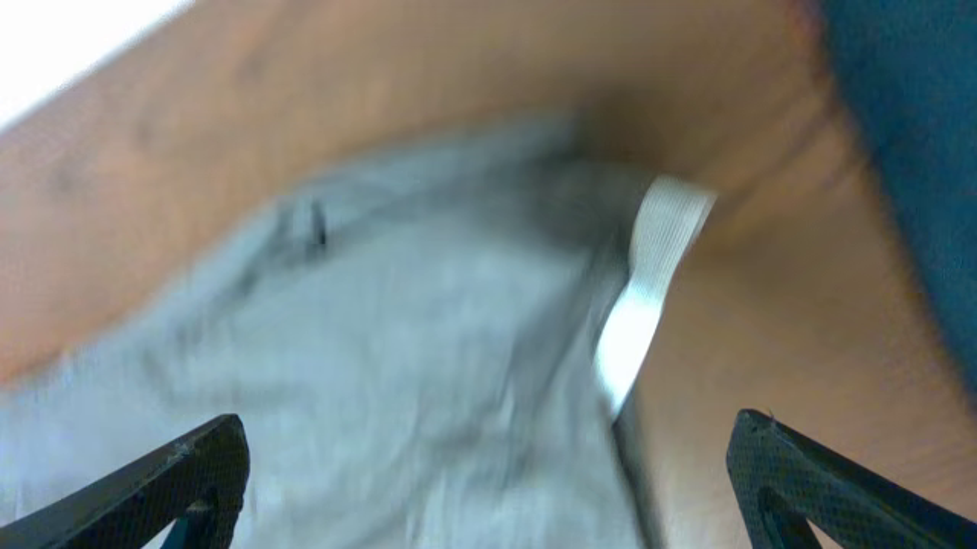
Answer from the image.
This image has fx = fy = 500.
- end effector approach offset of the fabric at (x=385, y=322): 17.7cm
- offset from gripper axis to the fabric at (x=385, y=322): left 5.8cm; down 7.4cm
